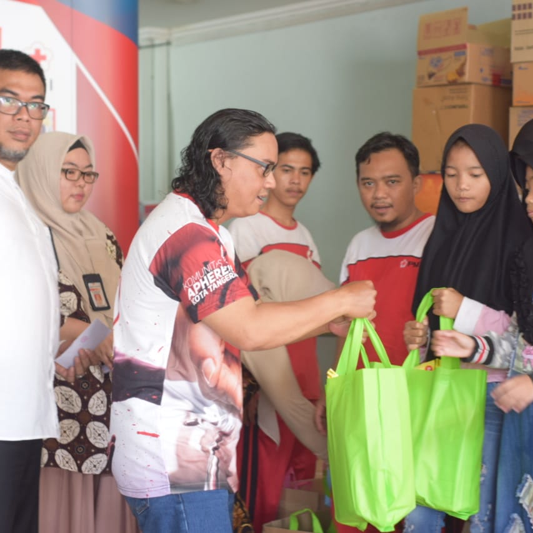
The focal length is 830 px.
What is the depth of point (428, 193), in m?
4.09
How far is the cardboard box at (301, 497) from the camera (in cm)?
297.1
